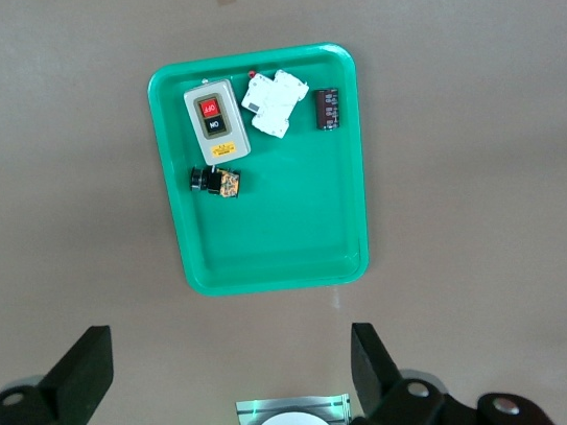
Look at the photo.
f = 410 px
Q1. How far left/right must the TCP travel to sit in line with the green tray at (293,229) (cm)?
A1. right: 6.1 centimeters

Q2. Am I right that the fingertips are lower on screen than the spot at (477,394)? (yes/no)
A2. no

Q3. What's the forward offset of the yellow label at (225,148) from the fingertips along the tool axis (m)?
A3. around 0.361 meters

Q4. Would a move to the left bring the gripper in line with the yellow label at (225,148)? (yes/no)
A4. yes

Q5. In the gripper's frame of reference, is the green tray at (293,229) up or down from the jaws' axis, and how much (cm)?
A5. down: 4.9 centimeters

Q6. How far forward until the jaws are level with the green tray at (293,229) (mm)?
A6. around 427 millimeters

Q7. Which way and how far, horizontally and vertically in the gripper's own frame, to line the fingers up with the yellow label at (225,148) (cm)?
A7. left: 3.4 centimeters, up: 6.9 centimeters

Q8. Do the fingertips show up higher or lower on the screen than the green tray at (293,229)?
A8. lower

